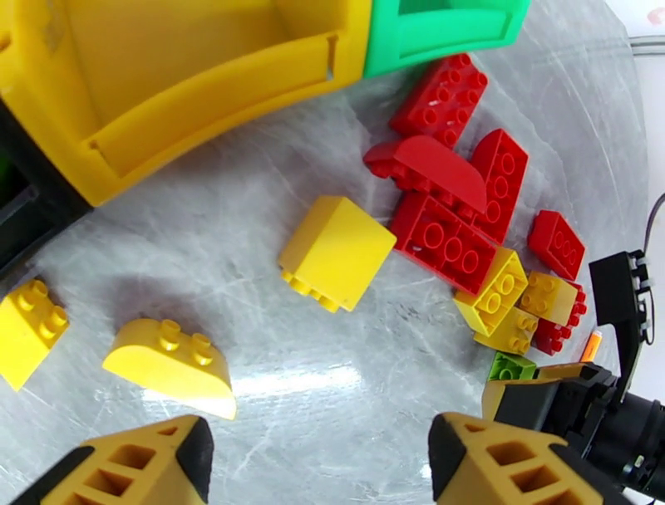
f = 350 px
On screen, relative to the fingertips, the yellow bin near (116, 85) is higher.
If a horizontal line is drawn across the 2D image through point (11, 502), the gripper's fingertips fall above it.
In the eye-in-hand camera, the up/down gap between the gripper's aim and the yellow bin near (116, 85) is 3.9 inches up.
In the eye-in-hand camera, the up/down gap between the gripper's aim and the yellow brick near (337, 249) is 0.9 inches up.
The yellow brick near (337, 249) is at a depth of 5.7 inches.
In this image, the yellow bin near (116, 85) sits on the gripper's left.
